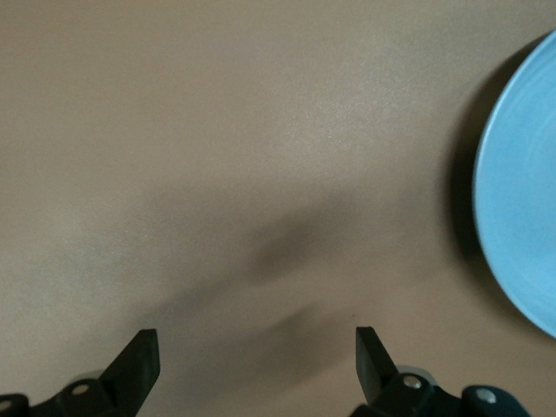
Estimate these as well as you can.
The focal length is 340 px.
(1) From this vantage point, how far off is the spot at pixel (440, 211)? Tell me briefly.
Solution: Relative to the camera, the spot at pixel (440, 211) sits at a depth of 0.202 meters.
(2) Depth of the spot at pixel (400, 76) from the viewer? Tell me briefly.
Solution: The spot at pixel (400, 76) lies at roughly 0.195 meters from the camera.
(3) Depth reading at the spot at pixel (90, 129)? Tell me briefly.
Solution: The camera sees the spot at pixel (90, 129) at a depth of 0.205 meters.
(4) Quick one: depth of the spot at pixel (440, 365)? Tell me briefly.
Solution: The spot at pixel (440, 365) has a depth from the camera of 0.213 meters.
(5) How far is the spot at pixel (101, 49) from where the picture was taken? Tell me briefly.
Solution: The spot at pixel (101, 49) sits 0.200 meters from the camera.
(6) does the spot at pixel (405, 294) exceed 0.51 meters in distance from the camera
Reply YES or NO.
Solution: NO.
